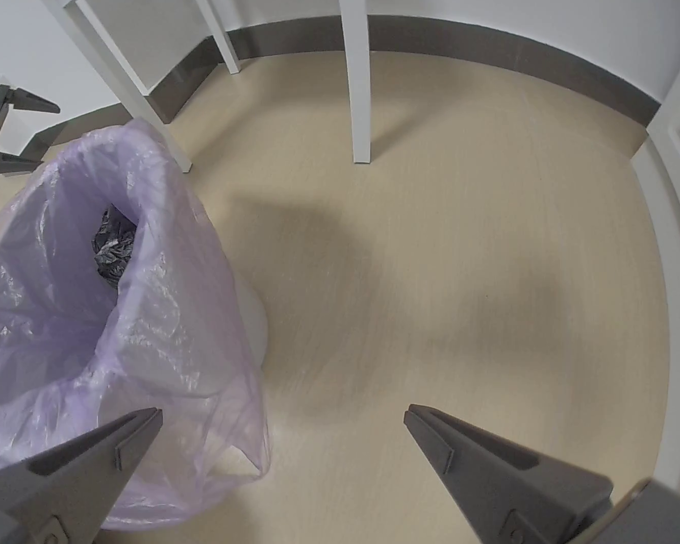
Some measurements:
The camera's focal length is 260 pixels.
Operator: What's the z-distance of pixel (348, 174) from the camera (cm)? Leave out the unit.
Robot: 39.7
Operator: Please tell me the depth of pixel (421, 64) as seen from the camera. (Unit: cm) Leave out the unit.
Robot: 51.4
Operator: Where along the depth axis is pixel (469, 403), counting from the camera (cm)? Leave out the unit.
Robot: 27.3
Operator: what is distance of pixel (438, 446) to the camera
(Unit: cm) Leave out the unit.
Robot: 7.6
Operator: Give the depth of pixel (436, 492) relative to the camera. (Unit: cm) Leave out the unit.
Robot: 23.7
